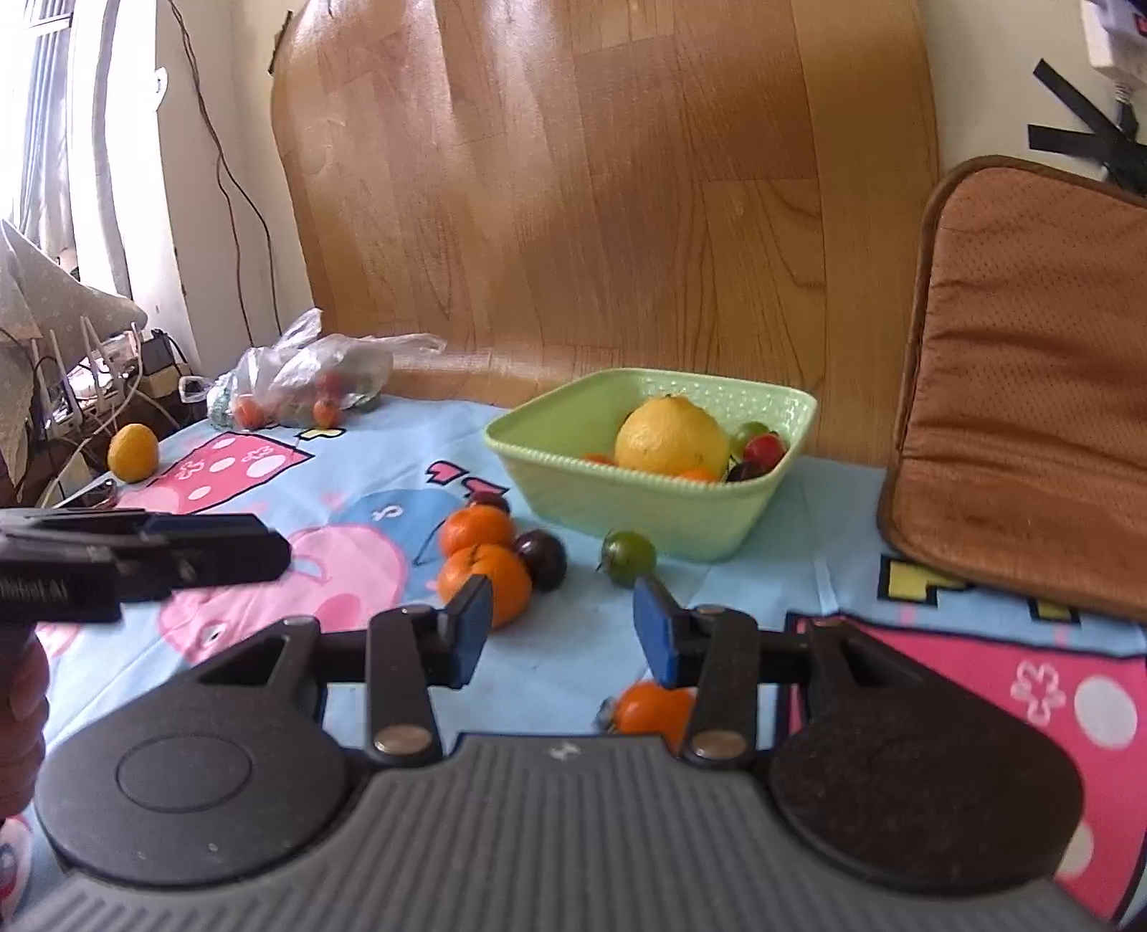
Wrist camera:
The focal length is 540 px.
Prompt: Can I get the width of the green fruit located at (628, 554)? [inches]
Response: approx. 1.0 in

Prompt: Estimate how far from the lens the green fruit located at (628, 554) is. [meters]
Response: approx. 0.241 m

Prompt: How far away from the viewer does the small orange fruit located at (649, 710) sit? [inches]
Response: approx. 6.2 in

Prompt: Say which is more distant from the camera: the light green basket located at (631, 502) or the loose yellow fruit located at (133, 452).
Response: the loose yellow fruit

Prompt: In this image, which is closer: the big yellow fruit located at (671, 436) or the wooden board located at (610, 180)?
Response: the big yellow fruit

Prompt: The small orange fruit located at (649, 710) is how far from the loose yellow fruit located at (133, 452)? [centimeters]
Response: approx. 55.9 cm

